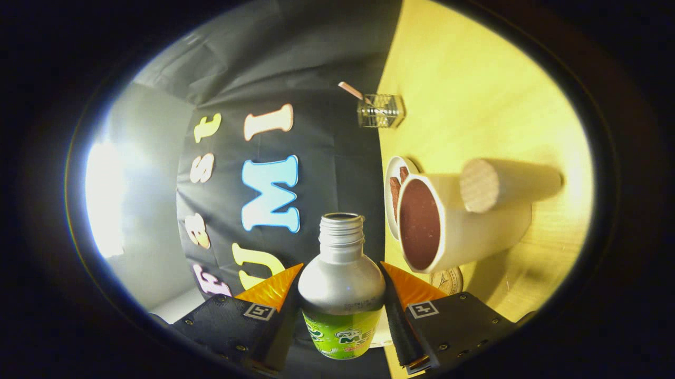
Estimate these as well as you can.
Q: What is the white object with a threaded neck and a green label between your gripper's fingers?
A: It is a bottle with its cap off.
Q: what depth is the spot at (448, 280) at
Give it in mm. Roughly is fine. Number only.
A: 159
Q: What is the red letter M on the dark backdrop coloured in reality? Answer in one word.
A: Blue
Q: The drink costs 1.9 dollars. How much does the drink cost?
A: 1.9 dollars
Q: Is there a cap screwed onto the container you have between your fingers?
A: No, its top is open.
